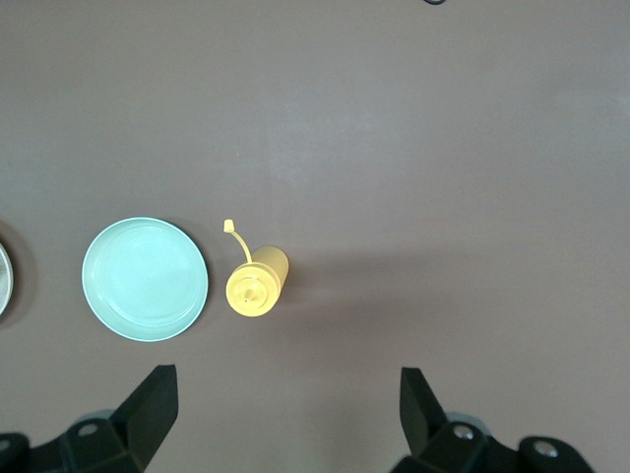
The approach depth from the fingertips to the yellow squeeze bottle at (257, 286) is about 0.271m.
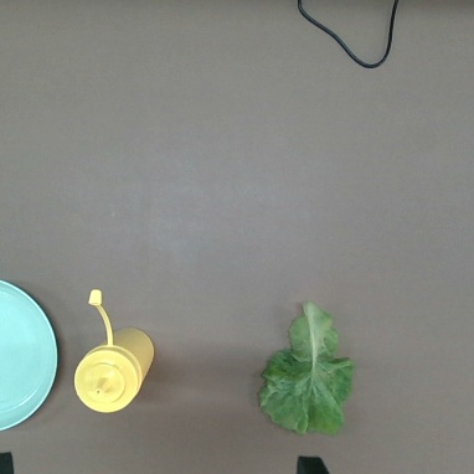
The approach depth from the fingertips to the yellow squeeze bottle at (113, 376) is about 0.282m.
